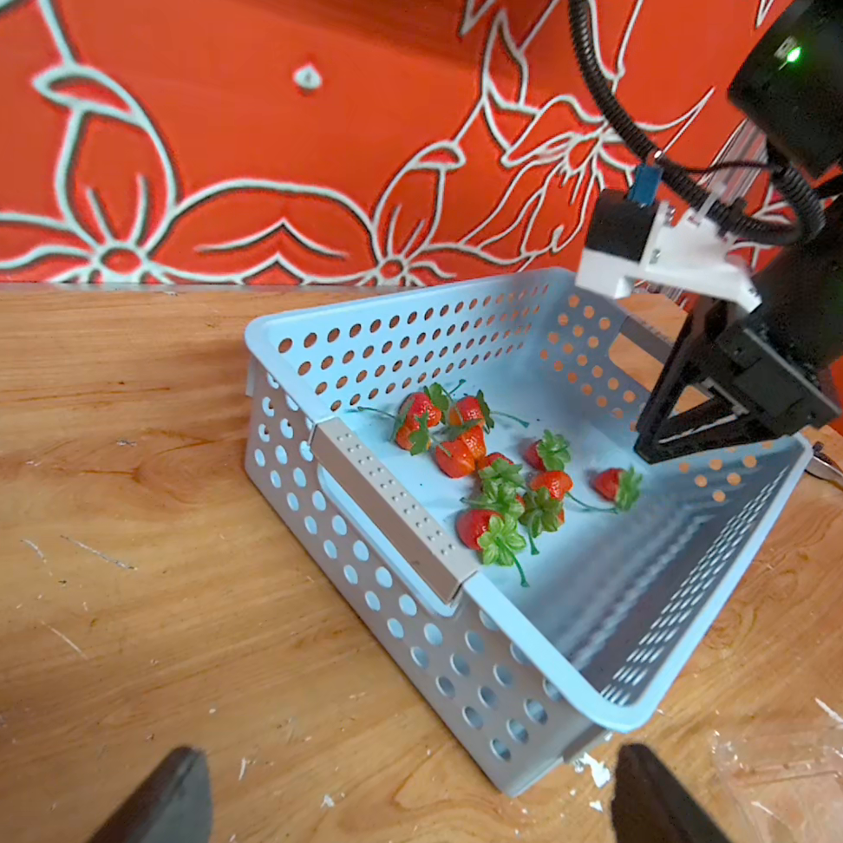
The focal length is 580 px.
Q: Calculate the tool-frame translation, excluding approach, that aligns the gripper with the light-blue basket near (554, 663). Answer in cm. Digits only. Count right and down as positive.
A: +4, +5
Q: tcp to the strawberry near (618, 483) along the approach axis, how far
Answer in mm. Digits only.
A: 275
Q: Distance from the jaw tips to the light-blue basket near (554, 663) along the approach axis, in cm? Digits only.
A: 7
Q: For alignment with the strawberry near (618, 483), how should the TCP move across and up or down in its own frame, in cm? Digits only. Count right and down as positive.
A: +14, +11
